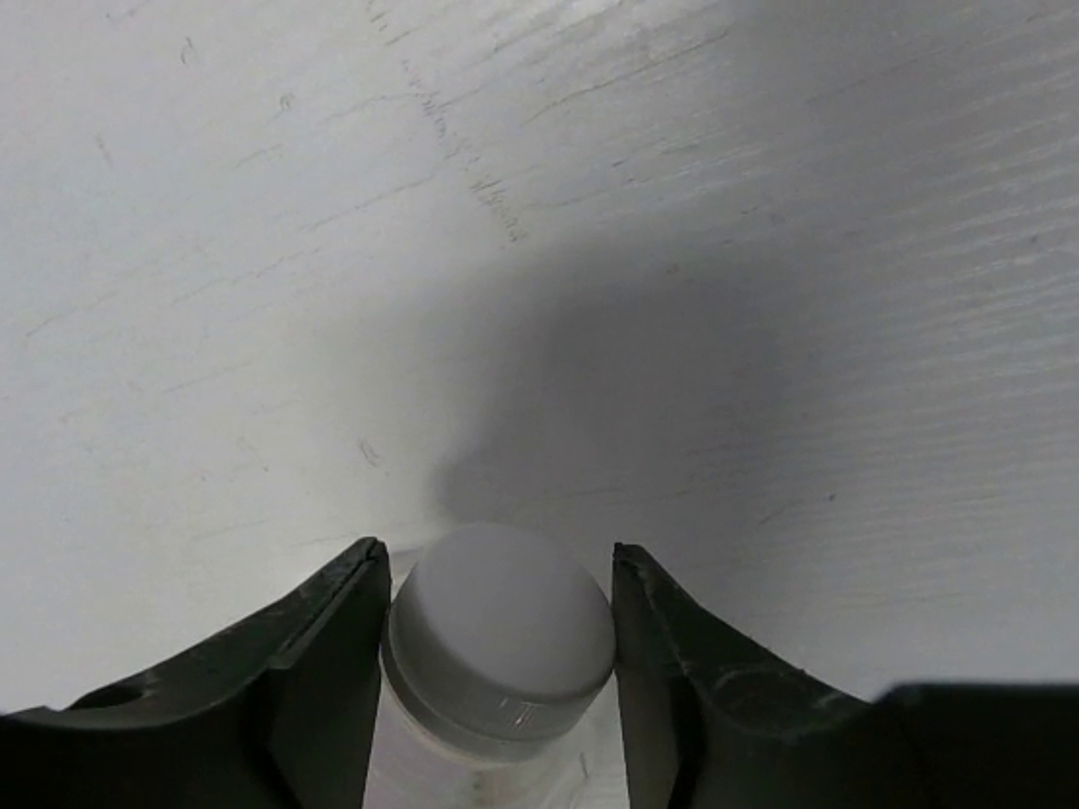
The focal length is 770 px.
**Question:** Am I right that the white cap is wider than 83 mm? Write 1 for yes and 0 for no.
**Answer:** 0

